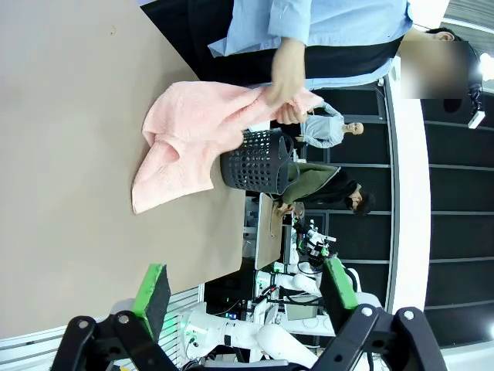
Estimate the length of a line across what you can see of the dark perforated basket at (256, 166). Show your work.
Real size ≈ 20.4 cm
Edge pixels: (255, 132), (261, 192)
Size in the image = sqrt((261 - 255)^2 + (192 - 132)^2) = 60 px
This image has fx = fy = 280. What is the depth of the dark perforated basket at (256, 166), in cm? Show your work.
Distance from the camera = focal length * real size / size in the image = 280 * 20.4 / 60 = 95.2 cm
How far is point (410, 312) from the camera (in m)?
0.102
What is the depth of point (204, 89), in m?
0.550
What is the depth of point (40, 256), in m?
0.297
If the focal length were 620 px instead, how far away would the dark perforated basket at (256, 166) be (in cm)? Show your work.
Distance from the camera = focal length * real size / size in the image = 620 * 20.4 / 60 = 210.8 cm
